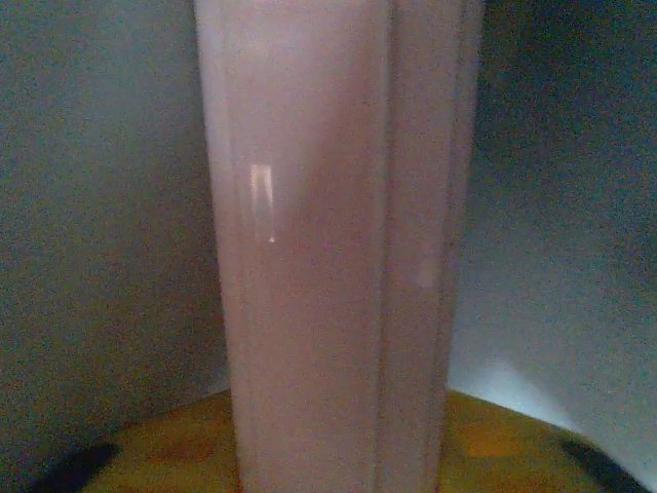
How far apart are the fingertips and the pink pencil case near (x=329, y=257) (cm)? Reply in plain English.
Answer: From the end effector fingertips to the pink pencil case near (x=329, y=257) it is 5.6 cm.
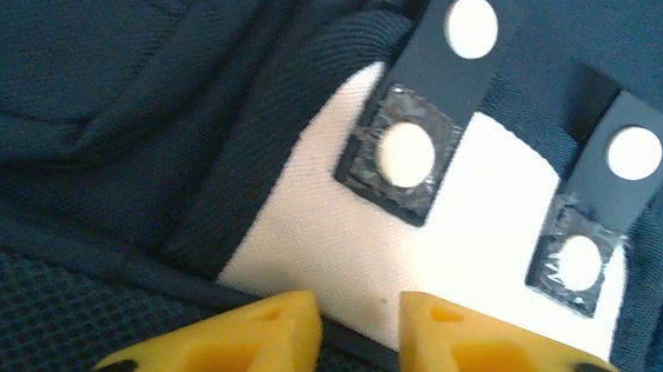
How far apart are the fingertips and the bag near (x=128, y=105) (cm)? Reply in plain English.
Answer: From the end effector fingertips to the bag near (x=128, y=105) it is 5.9 cm.
